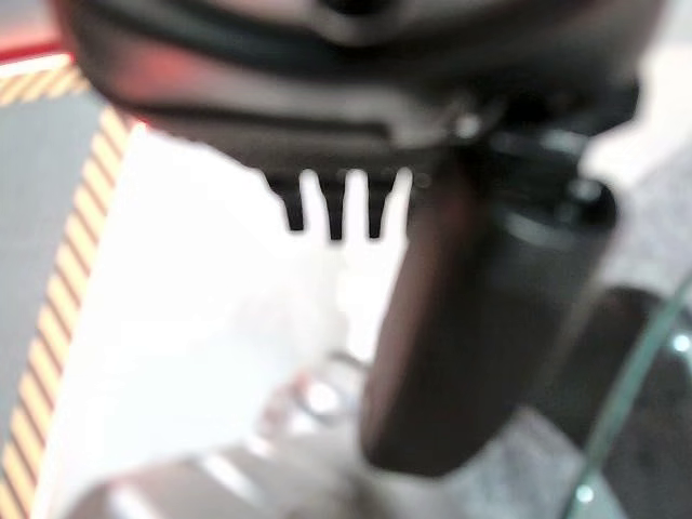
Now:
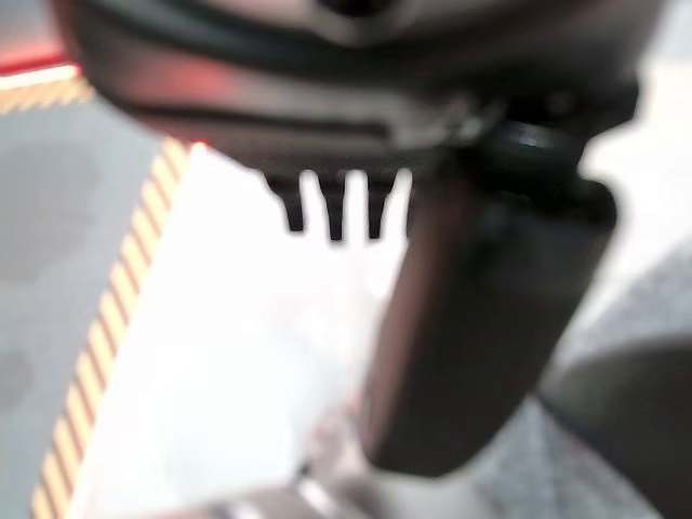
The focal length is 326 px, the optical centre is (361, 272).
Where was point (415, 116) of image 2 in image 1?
on the gripper
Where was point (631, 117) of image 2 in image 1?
on the gripper
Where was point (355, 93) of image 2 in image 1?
on the gripper
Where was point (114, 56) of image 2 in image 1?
on the gripper
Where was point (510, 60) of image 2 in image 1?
on the gripper
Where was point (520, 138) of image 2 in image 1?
on the gripper
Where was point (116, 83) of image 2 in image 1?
on the gripper
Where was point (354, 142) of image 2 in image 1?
on the gripper
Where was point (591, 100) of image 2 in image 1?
on the gripper
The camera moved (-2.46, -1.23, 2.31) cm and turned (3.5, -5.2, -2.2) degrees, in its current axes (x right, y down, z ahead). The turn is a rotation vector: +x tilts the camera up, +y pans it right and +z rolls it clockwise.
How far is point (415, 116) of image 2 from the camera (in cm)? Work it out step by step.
Match in image 1: it moves with the camera, so can't triangulate
Depth: about 4.8 cm
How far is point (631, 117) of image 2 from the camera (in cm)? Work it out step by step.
Match in image 1: it moves with the camera, so can't triangulate
Depth: about 5.0 cm
